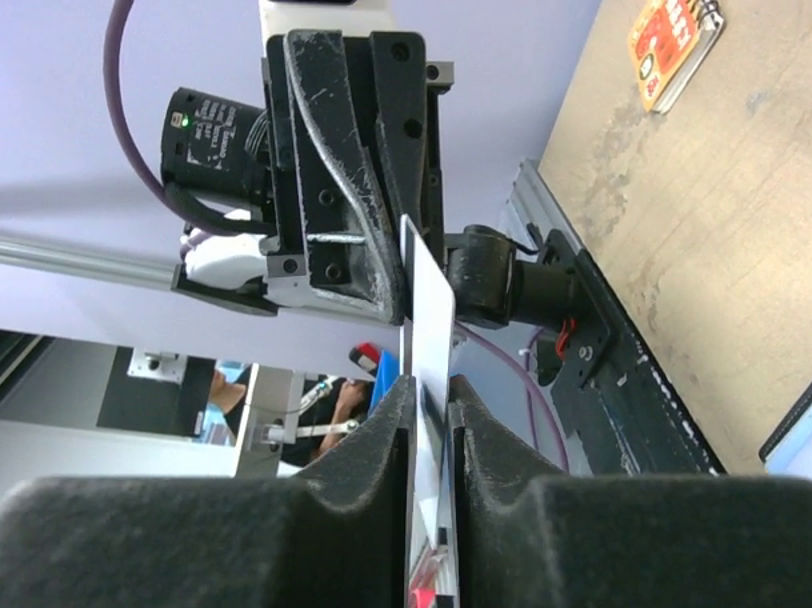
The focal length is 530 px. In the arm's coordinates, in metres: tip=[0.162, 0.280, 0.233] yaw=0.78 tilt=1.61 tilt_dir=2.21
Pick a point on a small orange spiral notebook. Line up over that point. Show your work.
Small orange spiral notebook: at (674, 34)
Where the gripper would land: (431, 382)
Offset right in the image ~ 0.054 m
Offset up in the image ~ 0.374 m
Image right, in the arm's axes = (cos(yaw), sin(yaw)) = (cos(0.78), sin(0.78)) = (0.711, 0.703)
Image up, in the arm's axes = (-sin(yaw), cos(yaw)) = (-0.703, 0.711)
Move = offset right * image right + offset up * image up = 0.054 * (0.711, 0.703) + 0.374 * (-0.703, 0.711) = (-0.225, 0.304) m
New position = tip + move = (0.162, 0.280) + (-0.225, 0.304) = (-0.063, 0.584) m
Distance to move = sqrt((-0.225)**2 + 0.304**2) = 0.378 m
Lined up already (within 0.02 m)? 0.378 >= 0.02, so no
